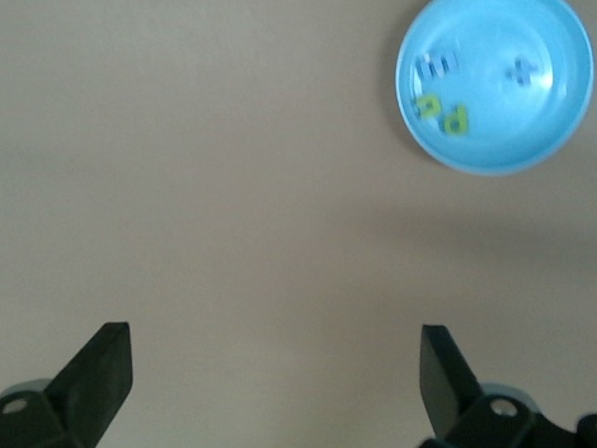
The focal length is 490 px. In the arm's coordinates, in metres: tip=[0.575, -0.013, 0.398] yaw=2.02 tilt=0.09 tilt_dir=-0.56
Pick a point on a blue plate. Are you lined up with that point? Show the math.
Blue plate: pixel (496, 69)
Going straight down, the gripper lands at: (325, 172)
Error right in the image ≈ 0.183 m
Error up in the image ≈ 0.110 m
Image right, in the arm's axes = (cos(yaw), sin(yaw)) = (cos(2.02), sin(2.02)) = (-0.434, 0.901)
Image up, in the arm's axes = (-sin(yaw), cos(yaw)) = (-0.901, -0.434)
Move = error right × image right + error up × image up = 0.183 × (-0.434, 0.901) + 0.110 × (-0.901, -0.434) = (-0.179, 0.117) m
New position = tip + move = (0.575, -0.013) + (-0.179, 0.117) = (0.396, 0.104) m
Distance to move = √((-0.179)² + 0.117²) = 0.214 m
Lined up (within 0.02 m)? 0.214 ≥ 0.02, so no
